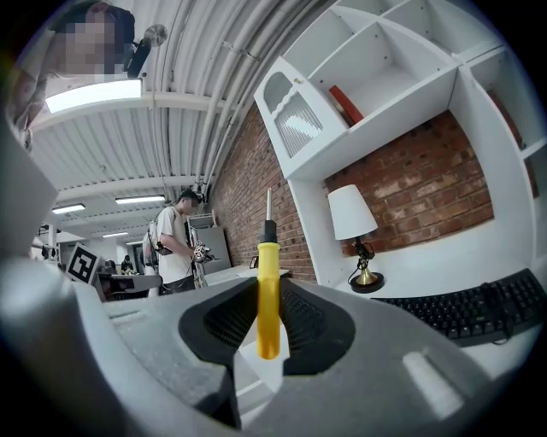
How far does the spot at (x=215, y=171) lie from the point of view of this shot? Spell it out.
two hundred forty-one centimetres

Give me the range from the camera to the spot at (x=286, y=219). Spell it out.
one hundred three centimetres

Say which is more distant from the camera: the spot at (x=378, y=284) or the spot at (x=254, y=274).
the spot at (x=254, y=274)

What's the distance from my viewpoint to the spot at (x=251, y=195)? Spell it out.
one hundred forty-five centimetres

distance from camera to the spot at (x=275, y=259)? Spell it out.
eleven centimetres

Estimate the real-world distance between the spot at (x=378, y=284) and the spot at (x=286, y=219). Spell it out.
seventy-six centimetres

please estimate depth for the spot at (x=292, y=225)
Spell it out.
ninety-nine centimetres

